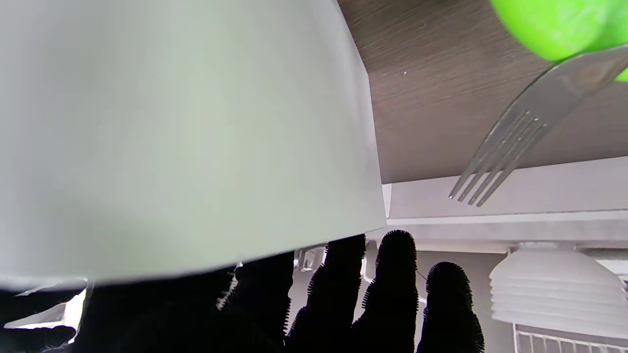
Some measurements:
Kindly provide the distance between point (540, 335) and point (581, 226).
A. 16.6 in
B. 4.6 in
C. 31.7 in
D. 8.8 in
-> B
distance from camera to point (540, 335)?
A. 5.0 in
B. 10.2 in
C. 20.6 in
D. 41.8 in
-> B
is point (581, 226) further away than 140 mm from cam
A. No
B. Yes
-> B
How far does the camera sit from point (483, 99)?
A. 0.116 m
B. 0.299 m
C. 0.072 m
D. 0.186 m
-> D
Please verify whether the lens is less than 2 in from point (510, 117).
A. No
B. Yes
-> A
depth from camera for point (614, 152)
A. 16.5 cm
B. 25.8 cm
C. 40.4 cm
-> B
